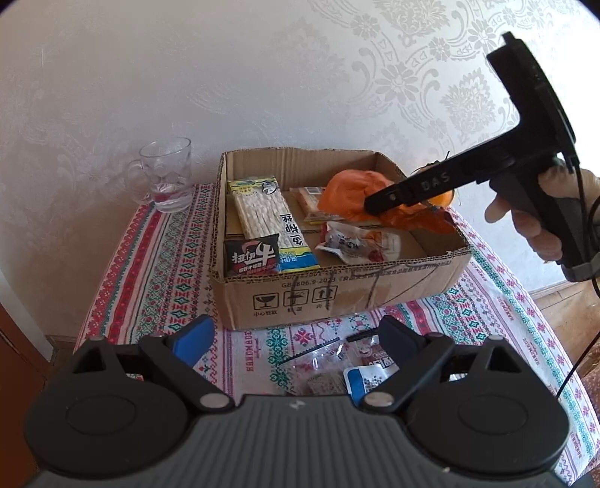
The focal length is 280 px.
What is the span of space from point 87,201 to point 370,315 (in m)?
0.520

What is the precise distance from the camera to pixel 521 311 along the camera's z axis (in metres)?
0.275

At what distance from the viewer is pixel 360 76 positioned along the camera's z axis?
1.230 feet

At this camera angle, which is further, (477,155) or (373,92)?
(373,92)

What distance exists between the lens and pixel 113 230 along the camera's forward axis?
0.467 metres

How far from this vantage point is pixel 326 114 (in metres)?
0.411

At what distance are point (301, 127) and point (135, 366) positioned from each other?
0.421 m

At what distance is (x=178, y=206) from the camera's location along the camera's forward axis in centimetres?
38.9

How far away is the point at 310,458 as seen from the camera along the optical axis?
1.63 inches

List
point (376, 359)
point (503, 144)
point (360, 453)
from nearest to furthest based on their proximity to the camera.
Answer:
point (360, 453) < point (503, 144) < point (376, 359)

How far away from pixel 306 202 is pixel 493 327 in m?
0.282

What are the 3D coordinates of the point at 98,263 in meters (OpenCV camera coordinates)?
(-0.440, 0.026, 0.506)

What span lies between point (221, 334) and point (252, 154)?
0.259 meters

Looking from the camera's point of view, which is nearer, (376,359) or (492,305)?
(376,359)

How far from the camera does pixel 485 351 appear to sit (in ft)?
0.242

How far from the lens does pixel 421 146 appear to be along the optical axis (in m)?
0.469

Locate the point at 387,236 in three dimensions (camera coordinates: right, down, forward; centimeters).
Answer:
(10.8, -1.8, 32.2)

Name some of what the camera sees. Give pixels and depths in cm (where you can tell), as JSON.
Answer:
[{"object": "cardboard box", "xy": [338, 297], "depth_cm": 23.5}, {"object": "clear snack packet", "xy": [330, 370]}, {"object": "glass mug", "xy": [165, 176]}, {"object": "black packet", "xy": [252, 258], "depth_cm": 26.7}, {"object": "long yellow noodle packet", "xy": [263, 210], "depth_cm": 33.8}]
